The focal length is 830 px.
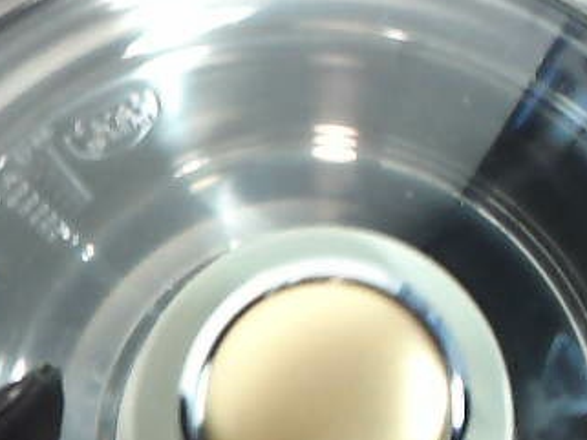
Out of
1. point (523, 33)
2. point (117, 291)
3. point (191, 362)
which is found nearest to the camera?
point (191, 362)

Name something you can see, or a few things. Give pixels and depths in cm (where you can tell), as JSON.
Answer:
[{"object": "knob", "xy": [320, 411], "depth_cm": 13.3}, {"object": "lid", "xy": [293, 145]}]

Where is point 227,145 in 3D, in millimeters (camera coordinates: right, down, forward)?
(-18, -21, 235)

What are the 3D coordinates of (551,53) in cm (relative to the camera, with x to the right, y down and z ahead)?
(6.7, -4.3, 21.2)

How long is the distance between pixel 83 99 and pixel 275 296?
0.10 meters

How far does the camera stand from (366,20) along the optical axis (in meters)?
0.22

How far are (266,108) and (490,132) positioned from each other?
0.06 meters

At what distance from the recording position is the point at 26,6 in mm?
206

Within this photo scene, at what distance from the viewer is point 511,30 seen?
0.704 feet

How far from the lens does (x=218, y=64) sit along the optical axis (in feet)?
0.73

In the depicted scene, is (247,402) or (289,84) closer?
(247,402)

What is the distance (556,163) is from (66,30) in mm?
132

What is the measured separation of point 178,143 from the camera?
23.0 centimetres

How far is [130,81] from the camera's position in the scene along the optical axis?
219mm

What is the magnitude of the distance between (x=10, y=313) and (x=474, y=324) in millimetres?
130

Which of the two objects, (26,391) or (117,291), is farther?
(117,291)

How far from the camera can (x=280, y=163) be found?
0.24 metres

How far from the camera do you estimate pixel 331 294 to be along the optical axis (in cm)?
13.9
